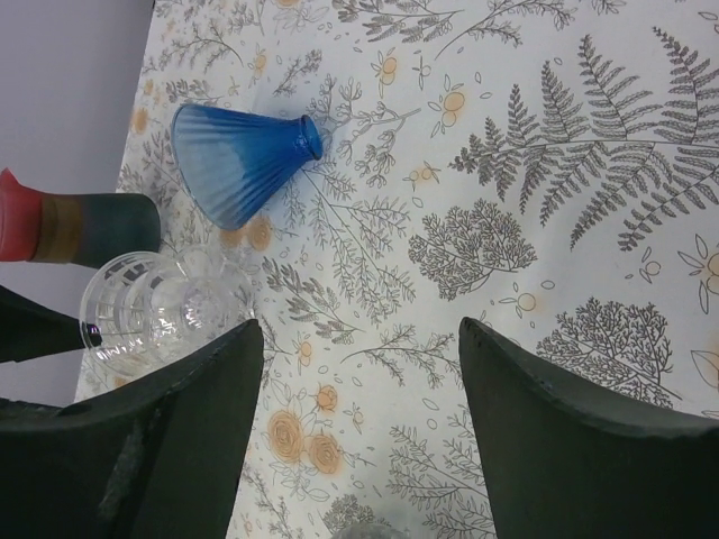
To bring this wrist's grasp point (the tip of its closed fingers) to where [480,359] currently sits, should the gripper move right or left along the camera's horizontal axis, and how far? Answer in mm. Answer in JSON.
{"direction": "right", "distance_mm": 35}

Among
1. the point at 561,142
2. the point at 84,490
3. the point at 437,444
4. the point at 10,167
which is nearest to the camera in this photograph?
the point at 84,490

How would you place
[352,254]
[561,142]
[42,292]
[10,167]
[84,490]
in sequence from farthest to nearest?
[42,292] → [10,167] → [352,254] → [561,142] → [84,490]

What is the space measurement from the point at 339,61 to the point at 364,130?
0.060 m

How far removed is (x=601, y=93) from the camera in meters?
0.207

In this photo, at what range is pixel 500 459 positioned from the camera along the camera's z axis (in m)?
0.106

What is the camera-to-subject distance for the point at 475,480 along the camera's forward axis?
0.786ft

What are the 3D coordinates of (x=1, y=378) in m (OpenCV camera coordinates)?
(-0.503, 0.146, 0.604)

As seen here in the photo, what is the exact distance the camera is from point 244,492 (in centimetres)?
36.3

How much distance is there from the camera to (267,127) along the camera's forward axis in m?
0.300

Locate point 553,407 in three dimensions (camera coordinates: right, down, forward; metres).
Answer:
(0.033, 0.023, 0.076)

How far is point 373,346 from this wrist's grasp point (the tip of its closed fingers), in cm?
13.9

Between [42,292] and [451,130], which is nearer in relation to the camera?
[451,130]

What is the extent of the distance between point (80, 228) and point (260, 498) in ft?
0.957

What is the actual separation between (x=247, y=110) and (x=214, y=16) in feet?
0.393

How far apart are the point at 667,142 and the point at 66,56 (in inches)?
24.04

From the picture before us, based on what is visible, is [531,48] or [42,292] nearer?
[531,48]

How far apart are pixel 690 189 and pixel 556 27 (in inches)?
4.10

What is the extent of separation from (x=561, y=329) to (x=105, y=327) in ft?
1.007

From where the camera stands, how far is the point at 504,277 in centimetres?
23.3

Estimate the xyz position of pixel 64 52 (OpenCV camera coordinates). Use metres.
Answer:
(-0.348, -0.259, 0.506)

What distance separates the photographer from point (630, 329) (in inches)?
7.74

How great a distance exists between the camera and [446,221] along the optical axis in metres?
0.256

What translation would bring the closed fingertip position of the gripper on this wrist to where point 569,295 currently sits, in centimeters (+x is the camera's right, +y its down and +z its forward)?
(10.2, -0.9, 6.4)

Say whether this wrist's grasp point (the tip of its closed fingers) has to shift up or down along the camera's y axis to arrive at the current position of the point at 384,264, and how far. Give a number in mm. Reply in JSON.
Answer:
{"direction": "up", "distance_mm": 26}

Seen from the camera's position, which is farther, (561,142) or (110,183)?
(110,183)

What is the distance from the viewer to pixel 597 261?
8.11 inches
